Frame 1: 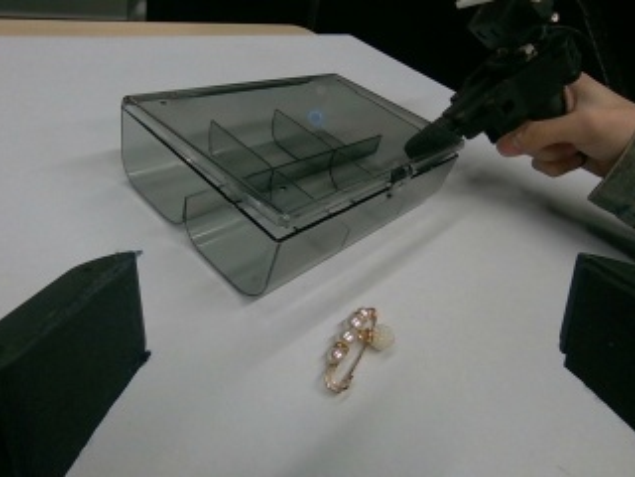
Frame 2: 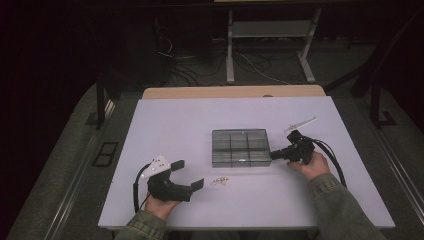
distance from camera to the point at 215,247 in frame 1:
8.4 inches
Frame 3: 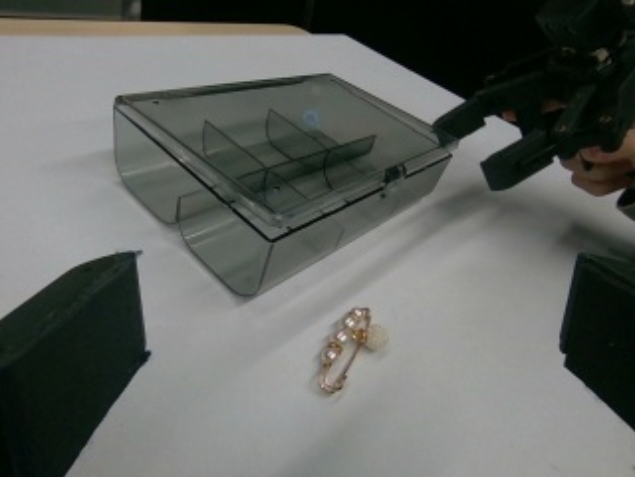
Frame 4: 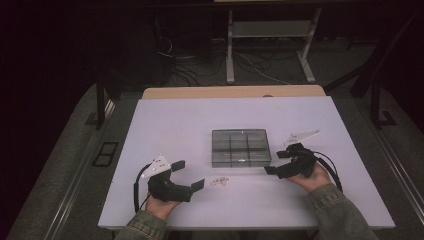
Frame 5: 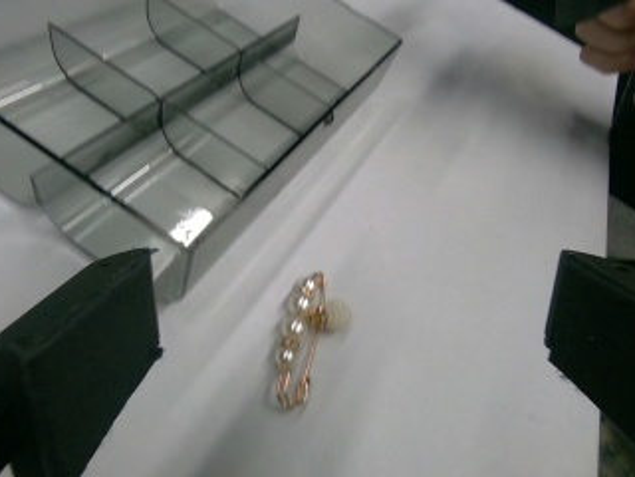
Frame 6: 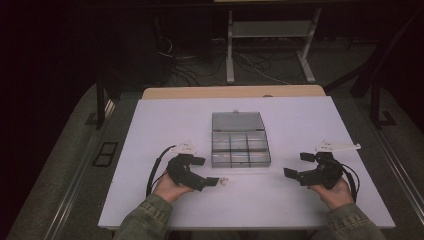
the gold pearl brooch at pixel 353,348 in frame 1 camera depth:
7.9 inches
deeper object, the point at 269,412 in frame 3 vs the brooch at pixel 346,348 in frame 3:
The brooch at pixel 346,348 in frame 3
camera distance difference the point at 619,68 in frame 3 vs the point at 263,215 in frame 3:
3.1 inches
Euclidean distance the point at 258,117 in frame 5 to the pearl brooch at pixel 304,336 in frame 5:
4.8 inches
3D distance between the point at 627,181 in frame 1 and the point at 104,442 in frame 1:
14.7 inches
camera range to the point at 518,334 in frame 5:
8.2 inches
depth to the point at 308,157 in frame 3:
10.9 inches
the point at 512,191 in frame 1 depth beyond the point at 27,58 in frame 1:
2.7 inches
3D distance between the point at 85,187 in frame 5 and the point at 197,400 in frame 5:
3.0 inches
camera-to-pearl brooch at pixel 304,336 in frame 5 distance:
6.5 inches
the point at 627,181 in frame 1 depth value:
12.8 inches
